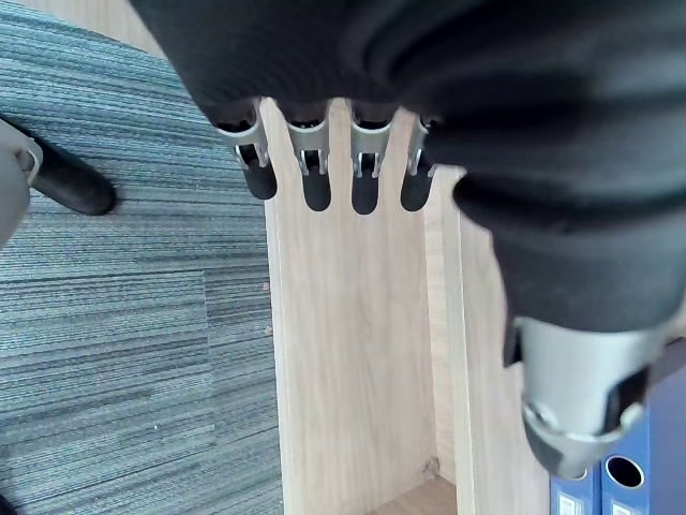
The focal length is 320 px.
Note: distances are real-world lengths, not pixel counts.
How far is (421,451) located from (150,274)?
0.661 m

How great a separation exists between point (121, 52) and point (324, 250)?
1.460ft

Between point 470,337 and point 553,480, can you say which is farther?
point 553,480

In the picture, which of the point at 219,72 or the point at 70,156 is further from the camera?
the point at 70,156

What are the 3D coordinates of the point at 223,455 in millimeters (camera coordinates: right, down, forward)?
(-230, 340, 581)

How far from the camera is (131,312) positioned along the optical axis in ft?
1.682

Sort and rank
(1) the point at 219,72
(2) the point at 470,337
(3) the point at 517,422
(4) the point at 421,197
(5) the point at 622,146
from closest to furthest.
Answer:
(5) the point at 622,146, (1) the point at 219,72, (4) the point at 421,197, (2) the point at 470,337, (3) the point at 517,422

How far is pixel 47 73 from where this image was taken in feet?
1.501

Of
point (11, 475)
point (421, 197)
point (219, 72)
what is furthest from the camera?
point (11, 475)

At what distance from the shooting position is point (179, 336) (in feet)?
1.795

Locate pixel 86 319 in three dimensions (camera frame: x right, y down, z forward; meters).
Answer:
(-0.397, 0.079, 0.483)

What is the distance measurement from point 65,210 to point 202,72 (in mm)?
564

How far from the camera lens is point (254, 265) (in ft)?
1.998

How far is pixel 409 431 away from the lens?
706mm

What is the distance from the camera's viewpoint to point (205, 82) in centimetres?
6.6

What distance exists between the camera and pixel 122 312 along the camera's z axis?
1.662ft

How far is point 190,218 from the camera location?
554 mm

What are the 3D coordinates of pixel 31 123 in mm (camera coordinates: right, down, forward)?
(-452, -201, 451)

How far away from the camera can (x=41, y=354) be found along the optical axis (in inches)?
17.96

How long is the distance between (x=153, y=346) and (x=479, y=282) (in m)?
0.516

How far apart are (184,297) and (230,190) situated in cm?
20.5

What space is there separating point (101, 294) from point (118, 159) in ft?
0.691

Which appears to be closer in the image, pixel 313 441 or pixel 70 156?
pixel 70 156
